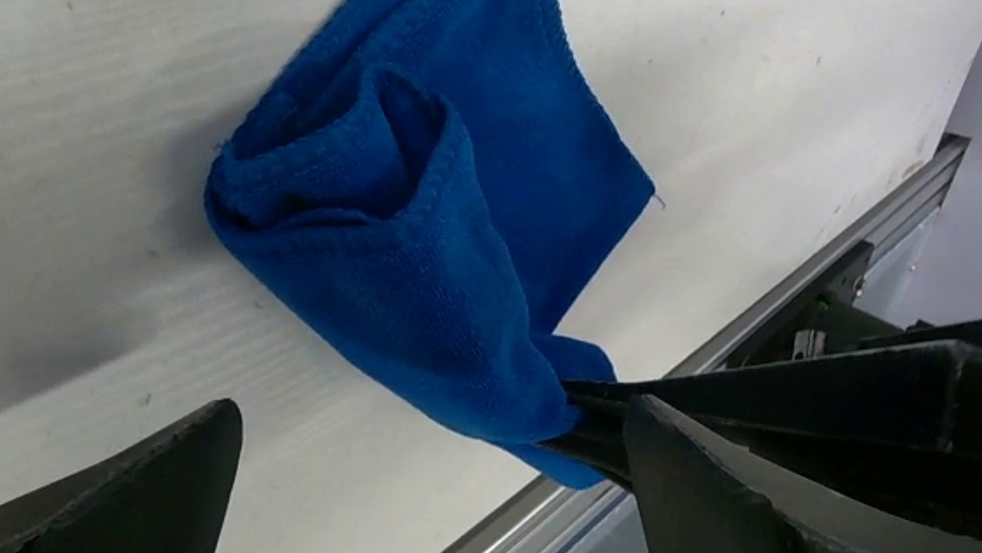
1. Is the fingertip distance to the blue towel at (428, 185) shorter than 0.025 m? Yes or no?
No.
